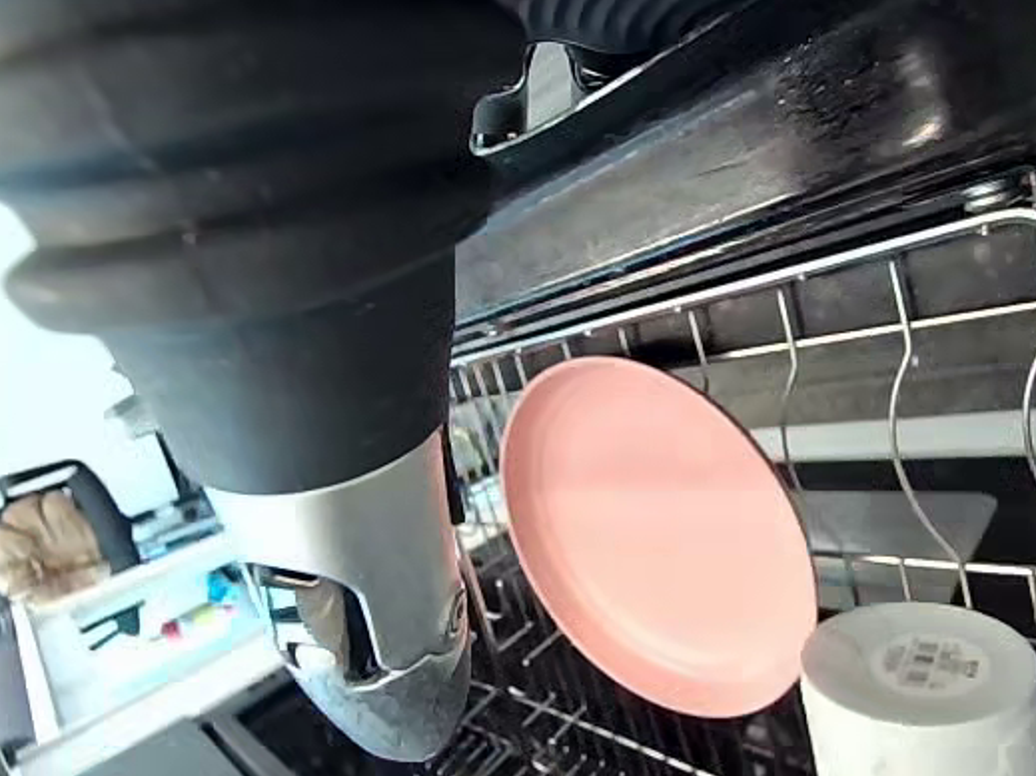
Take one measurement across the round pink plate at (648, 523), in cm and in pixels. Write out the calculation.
Actual size ≈ 21.3 cm
Endpoints: (547, 371), (770, 705)
Apparent size = √((770 − 547)² + (705 − 371)²) = 402 px
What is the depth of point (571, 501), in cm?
39.6
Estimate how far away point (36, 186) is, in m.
0.089
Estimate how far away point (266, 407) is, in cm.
11.3
